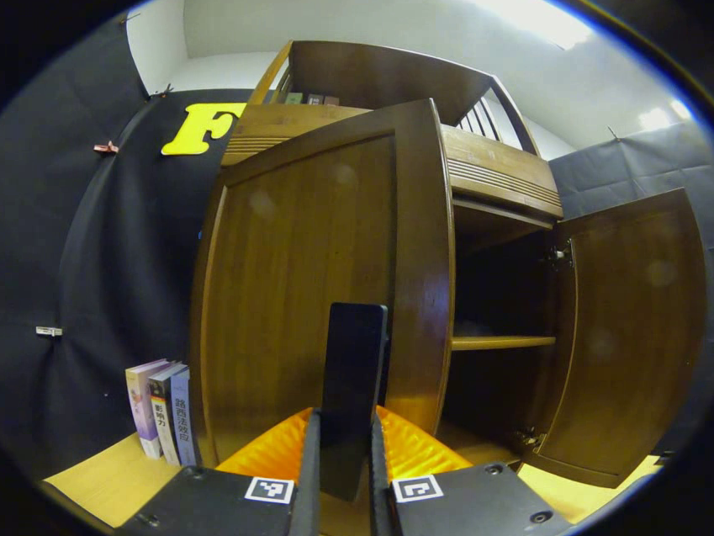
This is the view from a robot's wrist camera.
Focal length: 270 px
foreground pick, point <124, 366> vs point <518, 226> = point <518, 226>
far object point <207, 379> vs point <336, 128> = point <207, 379>
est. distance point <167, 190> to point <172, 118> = 42.1 cm
